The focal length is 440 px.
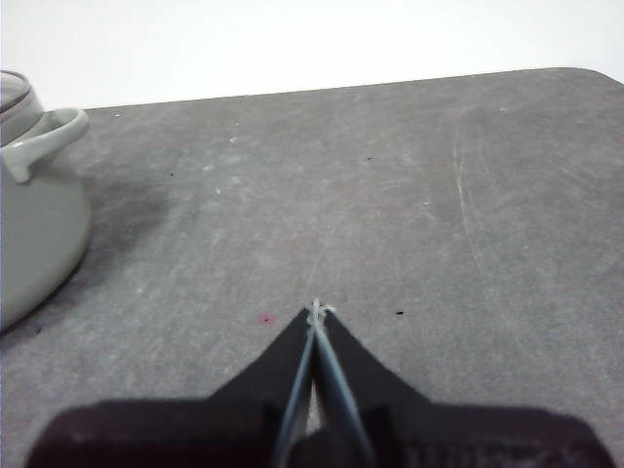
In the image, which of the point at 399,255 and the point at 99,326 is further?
the point at 399,255

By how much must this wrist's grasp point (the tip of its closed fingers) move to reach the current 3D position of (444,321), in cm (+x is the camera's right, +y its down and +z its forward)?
(7.9, 3.1, 14.6)

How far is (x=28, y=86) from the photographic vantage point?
327mm

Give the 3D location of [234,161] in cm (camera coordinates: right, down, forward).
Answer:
(-9.9, -8.3, 51.0)

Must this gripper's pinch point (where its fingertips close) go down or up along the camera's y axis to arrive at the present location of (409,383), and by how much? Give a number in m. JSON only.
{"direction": "down", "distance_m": 0.058}

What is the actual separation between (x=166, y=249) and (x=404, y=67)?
500mm

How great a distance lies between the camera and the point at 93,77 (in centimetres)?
70.5

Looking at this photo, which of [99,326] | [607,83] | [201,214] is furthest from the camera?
[607,83]

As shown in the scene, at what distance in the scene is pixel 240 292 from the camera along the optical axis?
1.047 feet

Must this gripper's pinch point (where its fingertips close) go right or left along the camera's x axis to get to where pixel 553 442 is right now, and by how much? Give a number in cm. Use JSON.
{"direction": "right", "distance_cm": 2.8}

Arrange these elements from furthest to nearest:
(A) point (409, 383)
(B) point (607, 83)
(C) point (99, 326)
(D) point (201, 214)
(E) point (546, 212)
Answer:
(B) point (607, 83)
(D) point (201, 214)
(E) point (546, 212)
(C) point (99, 326)
(A) point (409, 383)

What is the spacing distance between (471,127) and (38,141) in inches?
17.63

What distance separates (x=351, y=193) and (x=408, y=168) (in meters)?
0.076

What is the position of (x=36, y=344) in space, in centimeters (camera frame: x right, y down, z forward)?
(-18.7, 7.4, 29.2)

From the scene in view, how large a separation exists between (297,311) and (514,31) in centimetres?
59.7

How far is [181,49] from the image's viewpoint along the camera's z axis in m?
0.682

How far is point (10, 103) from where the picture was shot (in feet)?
0.931

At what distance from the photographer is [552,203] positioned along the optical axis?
0.380 m

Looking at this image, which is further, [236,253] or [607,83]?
[607,83]

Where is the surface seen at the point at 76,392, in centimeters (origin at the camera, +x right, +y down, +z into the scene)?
(-14.2, 9.3, 25.7)

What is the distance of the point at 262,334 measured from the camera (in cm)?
28.3

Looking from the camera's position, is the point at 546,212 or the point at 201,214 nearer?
the point at 546,212

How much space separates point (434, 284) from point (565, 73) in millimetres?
550

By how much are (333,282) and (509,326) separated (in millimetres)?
119

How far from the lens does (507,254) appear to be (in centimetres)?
32.8

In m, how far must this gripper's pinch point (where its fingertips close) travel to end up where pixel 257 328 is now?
0.164

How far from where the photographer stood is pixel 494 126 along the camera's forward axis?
52.9 centimetres
